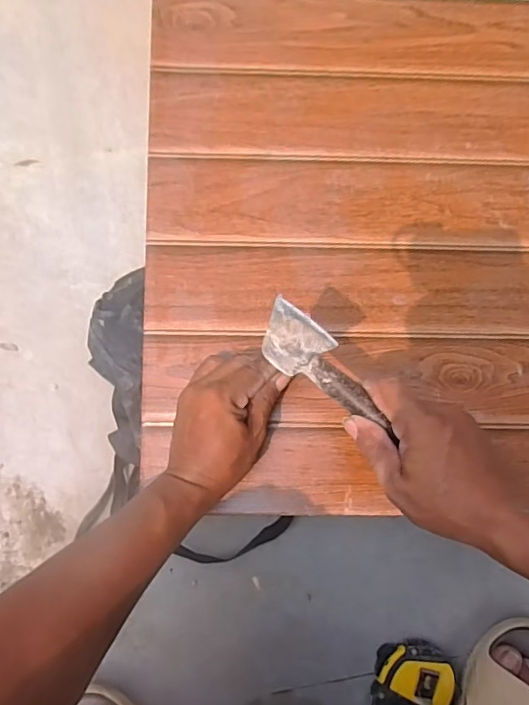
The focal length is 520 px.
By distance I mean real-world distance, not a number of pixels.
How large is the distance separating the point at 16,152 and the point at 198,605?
52.3 cm

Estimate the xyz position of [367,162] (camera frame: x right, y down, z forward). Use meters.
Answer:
(0.098, -0.171, 0.517)

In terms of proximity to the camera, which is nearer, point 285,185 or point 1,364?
point 285,185

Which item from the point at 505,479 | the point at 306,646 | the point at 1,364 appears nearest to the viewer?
the point at 505,479

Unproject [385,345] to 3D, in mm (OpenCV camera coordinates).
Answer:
(112, -4, 476)

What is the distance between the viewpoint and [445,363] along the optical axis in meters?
0.468

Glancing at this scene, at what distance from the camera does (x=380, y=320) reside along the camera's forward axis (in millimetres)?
482

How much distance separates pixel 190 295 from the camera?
0.496 metres

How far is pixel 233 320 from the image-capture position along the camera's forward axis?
486mm

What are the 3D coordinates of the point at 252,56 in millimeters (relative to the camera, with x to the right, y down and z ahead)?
(-7, -269, 547)

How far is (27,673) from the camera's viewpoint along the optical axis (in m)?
0.251

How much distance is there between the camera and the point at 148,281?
1.643 ft

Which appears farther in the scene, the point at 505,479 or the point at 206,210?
the point at 206,210

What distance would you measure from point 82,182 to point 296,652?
0.547 m

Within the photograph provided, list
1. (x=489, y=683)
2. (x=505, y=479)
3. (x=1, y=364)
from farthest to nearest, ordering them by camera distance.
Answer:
(x=1, y=364)
(x=489, y=683)
(x=505, y=479)

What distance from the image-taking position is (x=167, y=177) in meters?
0.524

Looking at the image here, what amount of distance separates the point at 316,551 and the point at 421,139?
16.21 inches

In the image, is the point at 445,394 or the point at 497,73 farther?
the point at 497,73

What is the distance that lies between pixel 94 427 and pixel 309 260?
0.278 metres

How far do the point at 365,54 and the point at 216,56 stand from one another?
0.139 metres

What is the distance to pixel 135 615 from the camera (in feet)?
1.656

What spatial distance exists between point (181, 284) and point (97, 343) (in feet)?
0.334

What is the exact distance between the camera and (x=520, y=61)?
1.739ft
